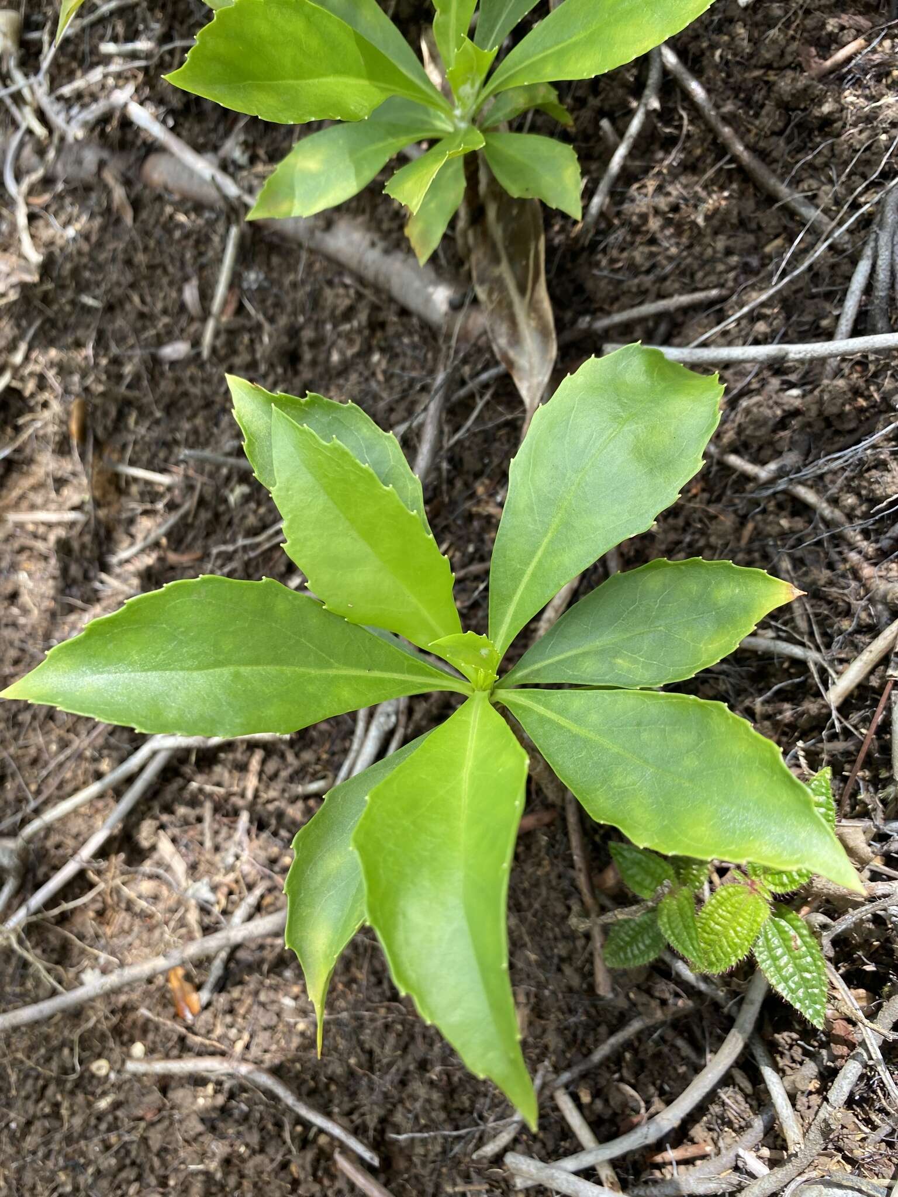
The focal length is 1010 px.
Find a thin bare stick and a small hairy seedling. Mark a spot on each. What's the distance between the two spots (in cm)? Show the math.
Thin bare stick: pixel (688, 1093), depth ≈ 26.6 cm
Small hairy seedling: pixel (725, 917), depth ≈ 25.0 cm
Gap across the image ≈ 5.2 cm
Depth gap = 26.6 - 25.0 = 1.6 cm
Distance = √(gap across the image² + depth gap²) = √(5.2² + 1.6²) = 5.4 cm
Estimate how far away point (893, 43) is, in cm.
28.7
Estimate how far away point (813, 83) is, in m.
0.29
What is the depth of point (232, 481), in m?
0.37
